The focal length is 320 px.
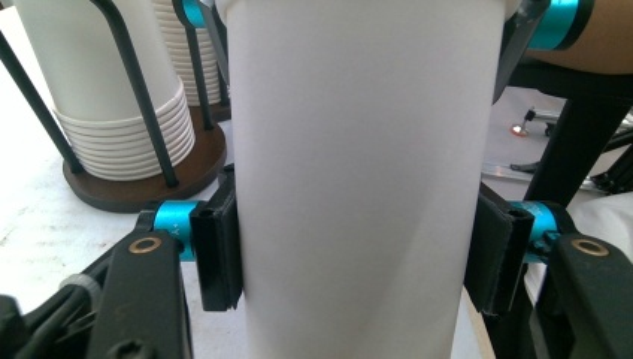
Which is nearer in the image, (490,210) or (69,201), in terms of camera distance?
(490,210)

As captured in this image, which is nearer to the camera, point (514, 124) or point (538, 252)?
point (538, 252)

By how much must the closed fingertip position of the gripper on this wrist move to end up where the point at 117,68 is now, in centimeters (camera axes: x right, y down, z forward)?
(-11.1, -6.2, 5.0)

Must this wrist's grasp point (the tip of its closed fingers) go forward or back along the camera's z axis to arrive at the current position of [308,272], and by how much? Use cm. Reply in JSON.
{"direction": "back", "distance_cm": 4.2}

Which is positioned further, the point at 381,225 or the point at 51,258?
the point at 51,258

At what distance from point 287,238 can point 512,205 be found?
0.055 meters

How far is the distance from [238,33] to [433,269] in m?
0.063

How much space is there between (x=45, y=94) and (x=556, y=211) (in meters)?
0.388

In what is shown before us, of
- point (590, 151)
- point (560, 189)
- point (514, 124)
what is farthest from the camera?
point (514, 124)

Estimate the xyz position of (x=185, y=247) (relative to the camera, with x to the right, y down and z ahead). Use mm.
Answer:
(-32, 17, 81)

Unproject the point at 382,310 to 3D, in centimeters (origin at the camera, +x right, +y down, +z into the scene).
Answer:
(1.5, 2.9, 7.2)

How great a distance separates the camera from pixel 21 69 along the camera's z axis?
0.164m

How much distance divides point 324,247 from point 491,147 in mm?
1567

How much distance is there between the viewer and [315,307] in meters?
0.073

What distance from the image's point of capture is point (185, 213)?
8.2 cm

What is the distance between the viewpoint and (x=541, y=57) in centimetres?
26.4

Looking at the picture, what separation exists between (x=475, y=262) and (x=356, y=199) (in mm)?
42

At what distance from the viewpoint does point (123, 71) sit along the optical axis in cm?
16.5

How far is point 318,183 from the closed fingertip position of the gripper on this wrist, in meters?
0.052

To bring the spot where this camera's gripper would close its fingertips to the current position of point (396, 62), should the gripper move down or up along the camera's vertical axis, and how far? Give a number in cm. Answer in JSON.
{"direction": "up", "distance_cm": 2.5}

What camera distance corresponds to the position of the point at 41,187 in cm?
21.4

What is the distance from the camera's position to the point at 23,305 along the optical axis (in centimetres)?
15.6

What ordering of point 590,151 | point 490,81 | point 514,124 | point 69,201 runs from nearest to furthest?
point 490,81
point 69,201
point 590,151
point 514,124

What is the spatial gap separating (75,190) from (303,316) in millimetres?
200

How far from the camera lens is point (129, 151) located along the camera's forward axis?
193 mm

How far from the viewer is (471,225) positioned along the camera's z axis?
7.6 centimetres

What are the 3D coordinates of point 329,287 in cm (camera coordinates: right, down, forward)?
(0.3, 2.4, 7.0)
